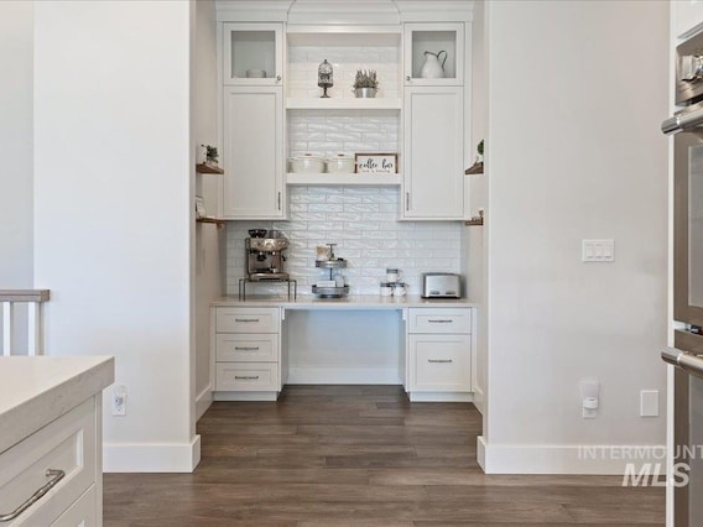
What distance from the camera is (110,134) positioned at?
296cm

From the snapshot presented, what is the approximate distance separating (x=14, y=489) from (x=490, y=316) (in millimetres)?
2432

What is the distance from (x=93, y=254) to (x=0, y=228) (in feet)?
3.93

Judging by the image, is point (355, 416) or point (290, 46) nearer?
point (355, 416)

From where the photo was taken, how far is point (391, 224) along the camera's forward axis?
4.93m

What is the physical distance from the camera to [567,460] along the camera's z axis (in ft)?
9.77

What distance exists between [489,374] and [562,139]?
4.20ft

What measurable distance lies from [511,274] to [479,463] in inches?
41.1

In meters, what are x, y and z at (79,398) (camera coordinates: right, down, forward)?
(-0.52, 0.26, 1.08)

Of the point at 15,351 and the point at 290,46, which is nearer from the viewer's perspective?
the point at 15,351

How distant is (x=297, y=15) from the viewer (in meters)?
4.55

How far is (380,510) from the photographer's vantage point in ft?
8.36

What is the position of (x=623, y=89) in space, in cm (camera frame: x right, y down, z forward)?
(141, -90, 296)

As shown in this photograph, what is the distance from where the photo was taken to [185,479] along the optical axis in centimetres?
288

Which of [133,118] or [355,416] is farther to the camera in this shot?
[355,416]

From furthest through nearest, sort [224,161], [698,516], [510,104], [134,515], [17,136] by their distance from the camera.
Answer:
1. [224,161]
2. [17,136]
3. [510,104]
4. [134,515]
5. [698,516]

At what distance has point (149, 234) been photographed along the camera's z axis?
297cm

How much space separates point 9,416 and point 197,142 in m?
3.16

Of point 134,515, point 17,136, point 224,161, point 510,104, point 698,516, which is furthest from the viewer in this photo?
point 224,161

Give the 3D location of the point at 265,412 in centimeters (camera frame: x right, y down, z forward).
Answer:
(-62, 107, 406)

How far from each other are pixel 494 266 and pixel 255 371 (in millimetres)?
2157

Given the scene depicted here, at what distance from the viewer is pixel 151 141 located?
9.72 feet

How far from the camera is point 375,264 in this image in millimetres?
4935
